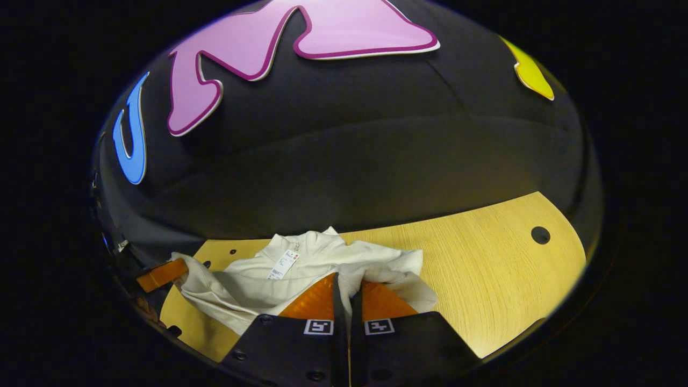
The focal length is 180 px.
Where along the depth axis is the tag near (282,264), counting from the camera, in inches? That's 12.0 in.
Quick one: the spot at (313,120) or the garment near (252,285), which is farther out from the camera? I'd go with the garment near (252,285).
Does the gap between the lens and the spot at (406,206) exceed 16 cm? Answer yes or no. yes
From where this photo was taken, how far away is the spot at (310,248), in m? The camera is 0.325 m from the spot at (310,248).
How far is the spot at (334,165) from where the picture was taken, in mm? Estimated at 245 mm.
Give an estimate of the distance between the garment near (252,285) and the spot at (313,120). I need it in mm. ~333 mm
